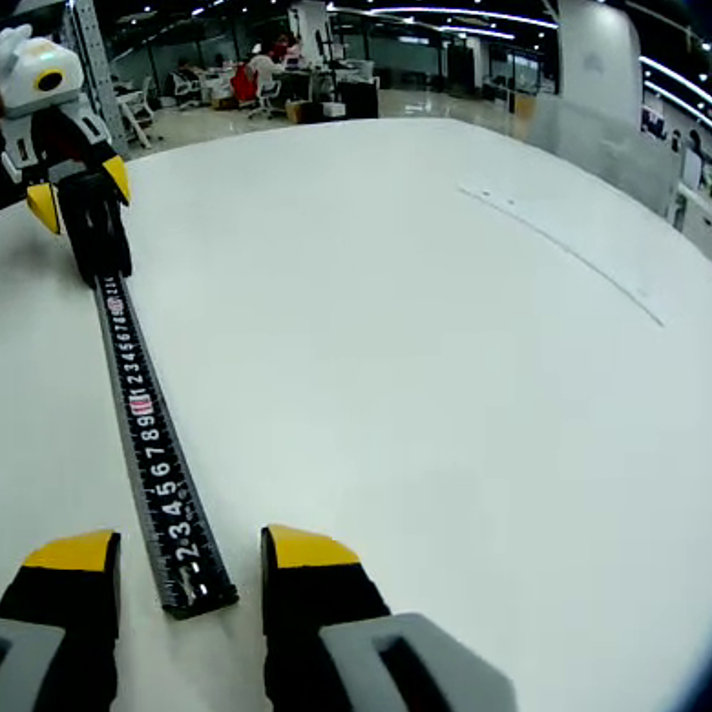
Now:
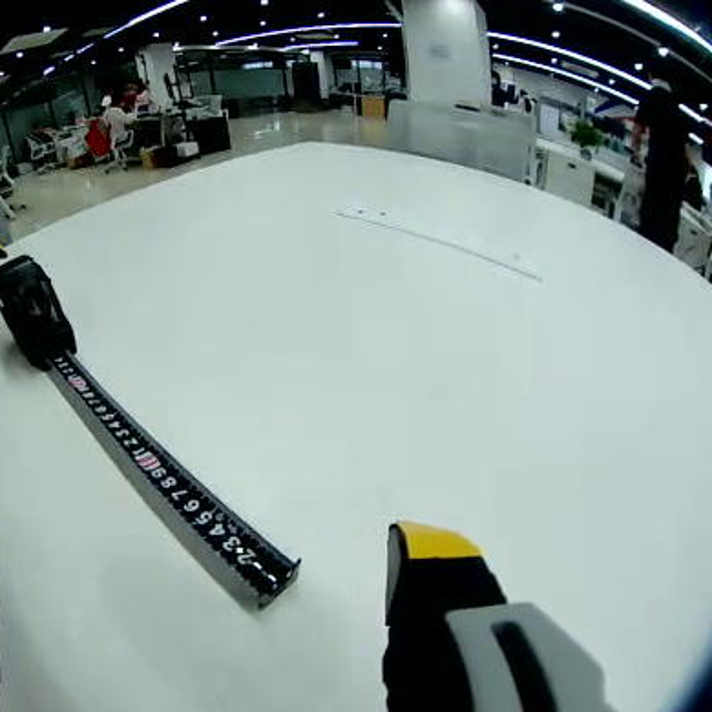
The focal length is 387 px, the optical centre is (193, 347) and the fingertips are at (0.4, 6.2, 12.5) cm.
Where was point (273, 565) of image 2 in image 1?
[211, 576]
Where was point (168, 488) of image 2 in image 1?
[146, 441]
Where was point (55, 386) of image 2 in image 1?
[96, 306]
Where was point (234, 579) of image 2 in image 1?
[161, 574]
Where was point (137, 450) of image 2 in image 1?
[137, 389]
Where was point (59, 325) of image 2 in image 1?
[114, 242]
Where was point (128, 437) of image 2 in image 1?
[135, 373]
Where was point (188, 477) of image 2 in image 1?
[172, 435]
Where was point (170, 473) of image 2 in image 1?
[157, 425]
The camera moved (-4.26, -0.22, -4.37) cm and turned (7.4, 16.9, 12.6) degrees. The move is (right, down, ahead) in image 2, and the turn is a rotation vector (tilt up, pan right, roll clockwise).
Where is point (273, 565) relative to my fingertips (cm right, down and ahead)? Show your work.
Match in image 1: (211, 576)
Lens distortion: noticeable, but triangulation still works here
Corrected for the turn = (211, 576) rotated by (-7.4, -16.9, -12.6) degrees = (154, 655)
Shift in x = 154 − 273 = -119 px
Pixels from centre = 154 − 193 = -39 px
Depth = (focal length × move right − pixels from centre × move ahead) / shift = (387 × (-4.26) − (-39) × (-4.37)) / (-119) = (-1648.62 − 170.43) / (-119) = -1819.05 / (-119) = 15.3 cm
Right of the camera ≈ 3.7 cm
Down from the camera ≈ 9.9 cm
From the fingertips = (right, down, depth) − fingertips = (3.7, 9.9, 15.3) − (0.4, 6.2, 12.5) = (3.3, 3.7, 2.8) cm
Would closing now pinch that exact spot? no
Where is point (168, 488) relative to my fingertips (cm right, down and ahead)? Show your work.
Match in image 1: (146, 441)
Lens distortion: small
Corrected for the turn = (146, 441) rotated by (-7.4, -16.9, -12.6) degrees = (49, 528)
Shift in x = 49 − 168 = -119 px
Pixels from centre = 49 − 193 = -144 px
Depth = (focal length × move right − pixels from centre × move ahead) / shift = (387 × (-4.26) − (-144) × (-4.37)) / (-119) = (-1648.62 − 629.28) / (-119) = -2277.9 / (-119) = 19.1 cm
Right of the camera ≈ -1.3 cm
Down from the camera ≈ 7.3 cm
From the fingertips = (right, down, depth) − fingertips = (-1.3, 7.3, 19.1) − (0.4, 6.2, 12.5) = (-1.7, 1.1, 6.6) cm
Would closing now pinch that exact spot? no
